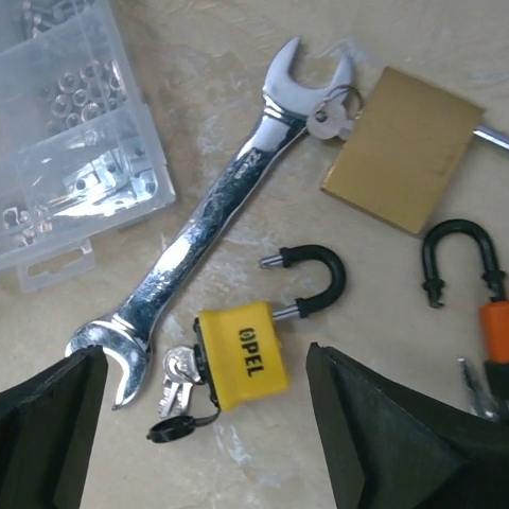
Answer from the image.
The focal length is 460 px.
Any idea how wide the key seen at (331, 124) is? Measure in meters. Number only.

0.022

Which of the wrench and the yellow padlock seen at (240, 366) is at the greater distance from the camera?

wrench

Checking: how far is the black shackle seen at (464, 227) from my camera right now? Measure in meters. Number only.

0.220

How far off is the key seen at (331, 124) from whoever took this picture? Measure in meters. Number only.

0.230

Give the 3D distance separating the key seen at (331, 124) and the wrench seen at (119, 331). Measure in meters. Number only.

0.154

